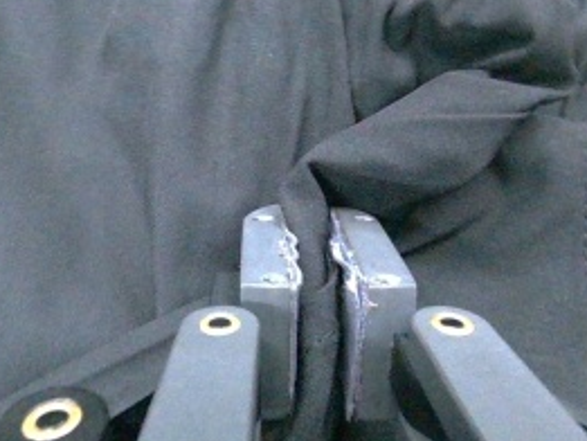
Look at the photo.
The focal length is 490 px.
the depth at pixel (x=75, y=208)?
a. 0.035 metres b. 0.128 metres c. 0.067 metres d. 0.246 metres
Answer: b.
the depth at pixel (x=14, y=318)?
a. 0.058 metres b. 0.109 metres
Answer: b.
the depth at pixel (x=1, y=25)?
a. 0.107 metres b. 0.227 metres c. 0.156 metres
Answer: c.
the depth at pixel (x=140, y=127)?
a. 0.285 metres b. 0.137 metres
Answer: b.
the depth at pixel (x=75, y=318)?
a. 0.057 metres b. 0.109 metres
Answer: b.
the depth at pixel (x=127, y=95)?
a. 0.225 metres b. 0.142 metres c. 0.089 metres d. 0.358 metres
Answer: b.
